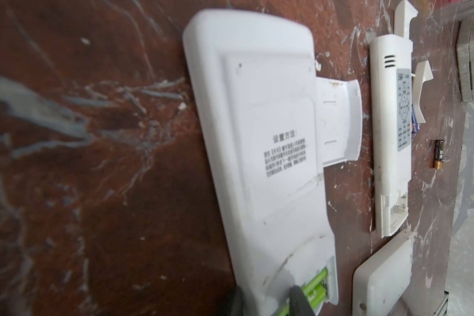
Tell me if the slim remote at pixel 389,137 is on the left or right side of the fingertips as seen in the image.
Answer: right
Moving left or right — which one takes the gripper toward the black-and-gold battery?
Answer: right
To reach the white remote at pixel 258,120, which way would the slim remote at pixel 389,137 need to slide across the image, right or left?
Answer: left
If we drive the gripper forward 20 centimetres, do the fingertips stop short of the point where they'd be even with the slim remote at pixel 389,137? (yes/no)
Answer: no
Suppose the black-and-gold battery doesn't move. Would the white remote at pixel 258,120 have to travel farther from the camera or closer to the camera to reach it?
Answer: farther
